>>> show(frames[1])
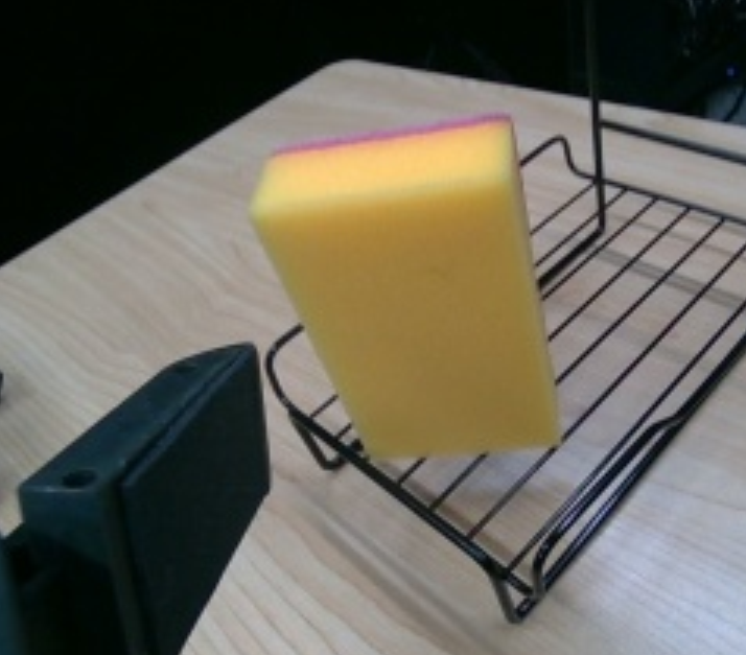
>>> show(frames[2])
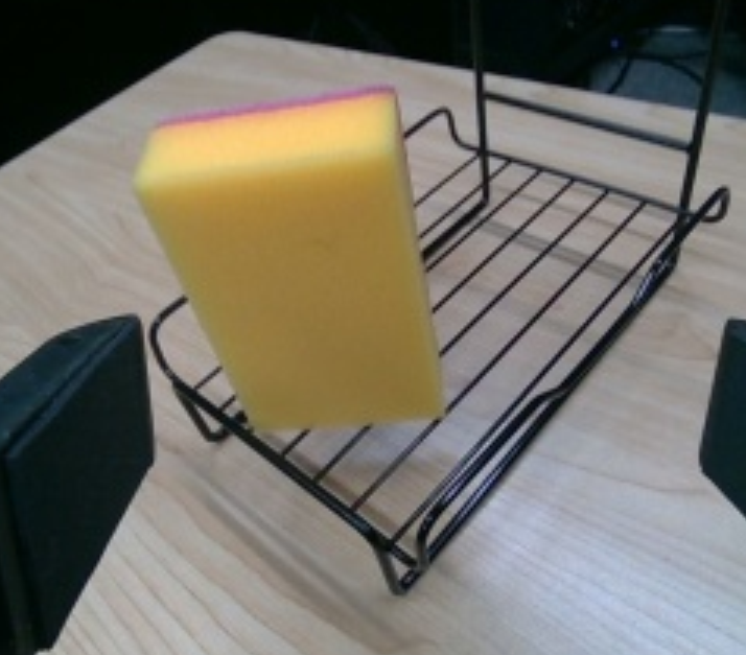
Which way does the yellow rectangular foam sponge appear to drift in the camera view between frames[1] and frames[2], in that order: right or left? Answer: left
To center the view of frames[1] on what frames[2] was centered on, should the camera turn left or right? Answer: right
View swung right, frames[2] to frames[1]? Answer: no
